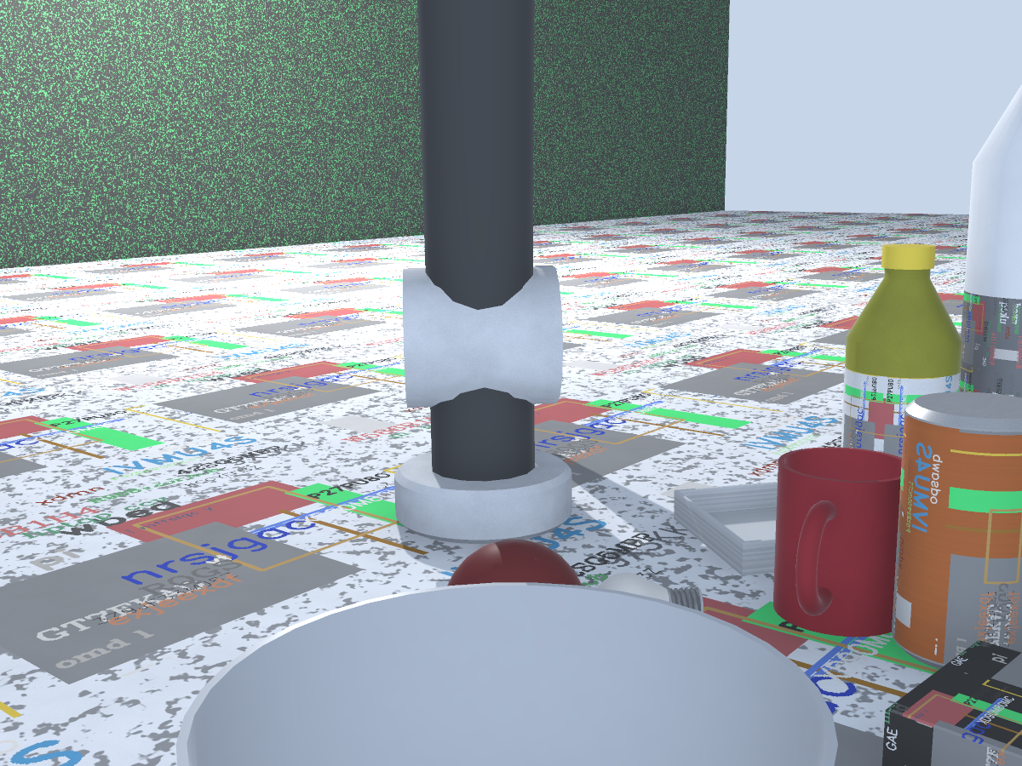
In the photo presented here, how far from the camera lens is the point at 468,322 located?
67.2 centimetres

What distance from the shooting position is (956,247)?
297.1 cm

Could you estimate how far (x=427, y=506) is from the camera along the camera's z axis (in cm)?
68.8

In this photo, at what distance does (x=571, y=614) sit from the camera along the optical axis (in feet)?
1.38

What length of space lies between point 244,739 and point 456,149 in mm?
388

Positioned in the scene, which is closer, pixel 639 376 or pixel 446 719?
pixel 446 719

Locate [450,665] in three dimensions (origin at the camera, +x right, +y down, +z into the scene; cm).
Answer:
(-2.4, 10.9, 41.9)

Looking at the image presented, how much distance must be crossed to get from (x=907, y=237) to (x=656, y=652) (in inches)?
128.51

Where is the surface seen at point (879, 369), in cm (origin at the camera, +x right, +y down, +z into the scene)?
(21.7, -0.8, 63.8)

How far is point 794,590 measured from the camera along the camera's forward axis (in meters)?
0.56

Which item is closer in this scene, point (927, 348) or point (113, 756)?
point (113, 756)

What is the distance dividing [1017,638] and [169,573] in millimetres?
458

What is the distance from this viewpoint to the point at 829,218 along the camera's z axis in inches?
180.53

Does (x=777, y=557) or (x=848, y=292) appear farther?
(x=848, y=292)

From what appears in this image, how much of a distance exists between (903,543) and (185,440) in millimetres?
650

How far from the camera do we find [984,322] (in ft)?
2.11

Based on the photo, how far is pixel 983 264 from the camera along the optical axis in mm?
641
